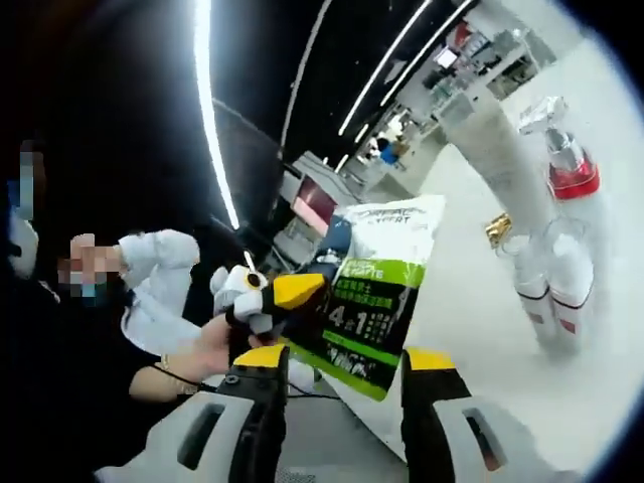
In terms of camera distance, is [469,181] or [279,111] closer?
[469,181]

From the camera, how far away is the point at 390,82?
4201 millimetres

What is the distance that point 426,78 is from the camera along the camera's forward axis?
3.605m

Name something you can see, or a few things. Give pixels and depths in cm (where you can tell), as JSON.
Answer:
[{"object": "thin sachet", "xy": [377, 292], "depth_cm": 14.2}, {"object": "red-collared pump bottle", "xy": [569, 166]}]

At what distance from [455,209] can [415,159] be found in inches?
96.65

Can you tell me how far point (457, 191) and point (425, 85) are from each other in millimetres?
5514

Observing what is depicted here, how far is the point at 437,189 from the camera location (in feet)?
2.129

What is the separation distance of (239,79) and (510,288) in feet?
9.824

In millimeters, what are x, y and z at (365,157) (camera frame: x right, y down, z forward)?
(840, -2527, 5285)

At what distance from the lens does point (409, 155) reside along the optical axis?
2508 mm

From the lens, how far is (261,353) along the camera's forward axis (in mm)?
92

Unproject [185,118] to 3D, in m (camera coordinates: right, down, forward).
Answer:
(-1.625, -1.457, 1.547)

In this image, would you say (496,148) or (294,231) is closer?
(496,148)

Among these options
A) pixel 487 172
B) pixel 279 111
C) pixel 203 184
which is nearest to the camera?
pixel 487 172

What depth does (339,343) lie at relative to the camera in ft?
0.475

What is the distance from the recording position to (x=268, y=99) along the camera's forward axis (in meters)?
2.485

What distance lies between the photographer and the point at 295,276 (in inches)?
7.49

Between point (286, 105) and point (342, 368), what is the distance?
3.904 meters
